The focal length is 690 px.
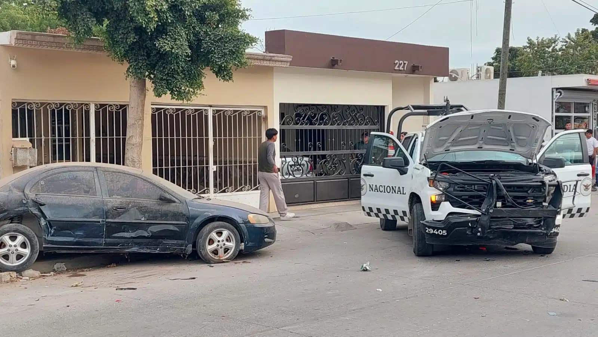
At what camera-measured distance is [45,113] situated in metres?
12.1

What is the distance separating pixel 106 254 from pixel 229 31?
406 cm

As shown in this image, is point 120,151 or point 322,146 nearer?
point 120,151

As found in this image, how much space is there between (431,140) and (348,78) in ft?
23.6

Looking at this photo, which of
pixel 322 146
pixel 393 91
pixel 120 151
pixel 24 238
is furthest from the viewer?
pixel 393 91

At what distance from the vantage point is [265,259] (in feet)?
32.7

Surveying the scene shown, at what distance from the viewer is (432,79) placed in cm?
1983

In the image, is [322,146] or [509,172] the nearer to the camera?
[509,172]

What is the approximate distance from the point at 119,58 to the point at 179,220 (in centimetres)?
351

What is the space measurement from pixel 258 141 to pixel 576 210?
24.1 ft

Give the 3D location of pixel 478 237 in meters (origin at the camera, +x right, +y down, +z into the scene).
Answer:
(2.33, 0.89, 8.88)

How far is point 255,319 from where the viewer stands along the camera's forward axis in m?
6.37

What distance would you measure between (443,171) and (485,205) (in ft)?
2.74

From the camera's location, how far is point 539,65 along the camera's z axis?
1704 inches

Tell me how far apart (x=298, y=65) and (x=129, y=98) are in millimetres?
4503

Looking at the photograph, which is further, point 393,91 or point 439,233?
point 393,91

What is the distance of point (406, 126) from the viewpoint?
20.2 meters

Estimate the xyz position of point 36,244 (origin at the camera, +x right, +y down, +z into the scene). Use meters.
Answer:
(-3.32, 0.96, 8.67)

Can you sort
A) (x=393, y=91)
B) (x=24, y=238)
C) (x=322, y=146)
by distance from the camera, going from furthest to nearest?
(x=393, y=91)
(x=322, y=146)
(x=24, y=238)

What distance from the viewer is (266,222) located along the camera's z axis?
10.0m

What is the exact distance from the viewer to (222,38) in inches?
441

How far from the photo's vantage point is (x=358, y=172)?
17.5 metres

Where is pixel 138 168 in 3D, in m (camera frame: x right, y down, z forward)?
(-2.62, 0.00, 11.14)
